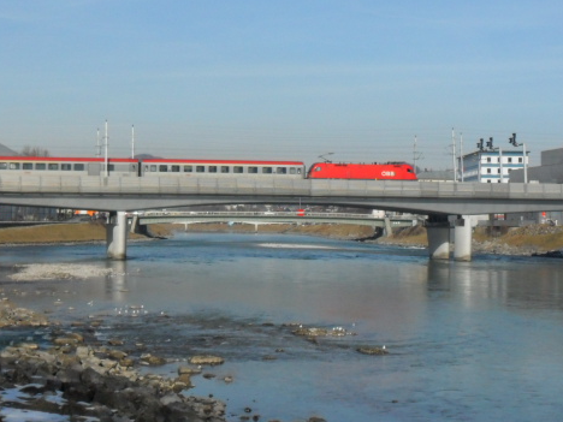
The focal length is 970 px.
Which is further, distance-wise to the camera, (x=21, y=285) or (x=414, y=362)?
(x=21, y=285)

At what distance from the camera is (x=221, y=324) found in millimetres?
41788

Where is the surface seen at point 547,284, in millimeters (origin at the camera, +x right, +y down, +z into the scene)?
(18168, 4952, 67275)

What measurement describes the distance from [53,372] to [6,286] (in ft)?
121

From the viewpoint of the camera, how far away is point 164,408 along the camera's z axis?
70.2 ft

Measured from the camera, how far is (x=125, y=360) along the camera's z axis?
30110mm

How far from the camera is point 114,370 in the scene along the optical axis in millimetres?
27186

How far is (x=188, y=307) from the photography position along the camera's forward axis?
48.6 metres

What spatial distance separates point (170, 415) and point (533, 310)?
32.3 metres

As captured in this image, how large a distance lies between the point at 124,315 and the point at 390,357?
15487 mm

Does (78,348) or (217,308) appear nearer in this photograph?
(78,348)

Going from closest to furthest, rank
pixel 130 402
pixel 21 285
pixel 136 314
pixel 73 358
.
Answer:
pixel 130 402
pixel 73 358
pixel 136 314
pixel 21 285

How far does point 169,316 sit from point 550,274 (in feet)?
141

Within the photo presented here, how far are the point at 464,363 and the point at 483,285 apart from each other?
34.6m

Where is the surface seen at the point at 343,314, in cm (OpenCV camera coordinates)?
(295, 490, 4698)

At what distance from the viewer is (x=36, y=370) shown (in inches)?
955

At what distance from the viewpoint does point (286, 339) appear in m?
37.2

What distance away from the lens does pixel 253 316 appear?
147 feet

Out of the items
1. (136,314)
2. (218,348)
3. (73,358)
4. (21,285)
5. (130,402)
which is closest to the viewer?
(130,402)

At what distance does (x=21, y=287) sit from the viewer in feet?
193

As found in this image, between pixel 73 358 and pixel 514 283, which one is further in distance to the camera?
pixel 514 283

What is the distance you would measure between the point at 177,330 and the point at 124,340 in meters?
4.09

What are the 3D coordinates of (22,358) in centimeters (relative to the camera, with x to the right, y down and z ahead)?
(-716, 407, 2711)
